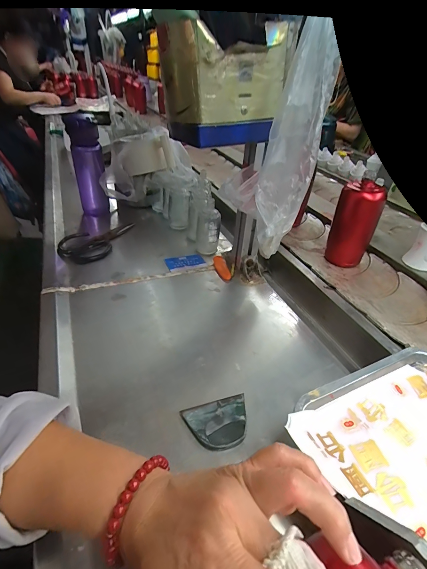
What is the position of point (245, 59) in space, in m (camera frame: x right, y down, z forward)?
(0.040, -0.285, 0.379)

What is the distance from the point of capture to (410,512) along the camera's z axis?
0.867 feet

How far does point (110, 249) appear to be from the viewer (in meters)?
0.66

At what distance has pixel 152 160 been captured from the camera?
78.2 cm

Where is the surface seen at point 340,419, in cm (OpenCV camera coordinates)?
(14.0, 14.9, 32.8)

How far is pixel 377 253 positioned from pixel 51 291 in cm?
68.6

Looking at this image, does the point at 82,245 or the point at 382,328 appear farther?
the point at 82,245

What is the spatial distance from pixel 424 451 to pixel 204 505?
279 mm

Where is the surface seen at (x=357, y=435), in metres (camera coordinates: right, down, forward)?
(0.154, 0.161, 0.318)

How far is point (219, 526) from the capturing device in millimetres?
151

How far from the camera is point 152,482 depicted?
0.21 m

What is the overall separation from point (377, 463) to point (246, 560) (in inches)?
8.68

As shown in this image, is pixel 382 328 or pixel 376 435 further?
pixel 382 328

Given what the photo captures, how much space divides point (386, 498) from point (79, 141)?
81.6 centimetres

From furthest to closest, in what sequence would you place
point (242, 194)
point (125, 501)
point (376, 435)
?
point (242, 194) > point (376, 435) > point (125, 501)

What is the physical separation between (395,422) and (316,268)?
13.36 inches

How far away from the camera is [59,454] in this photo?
0.22m

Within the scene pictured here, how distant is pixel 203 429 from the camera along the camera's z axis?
1.160 ft

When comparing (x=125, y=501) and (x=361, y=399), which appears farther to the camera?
(x=361, y=399)

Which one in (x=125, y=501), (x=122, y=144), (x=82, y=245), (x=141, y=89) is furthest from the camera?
(x=141, y=89)

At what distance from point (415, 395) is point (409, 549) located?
0.747ft

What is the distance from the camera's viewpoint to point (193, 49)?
357mm

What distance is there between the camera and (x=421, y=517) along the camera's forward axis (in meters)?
0.26
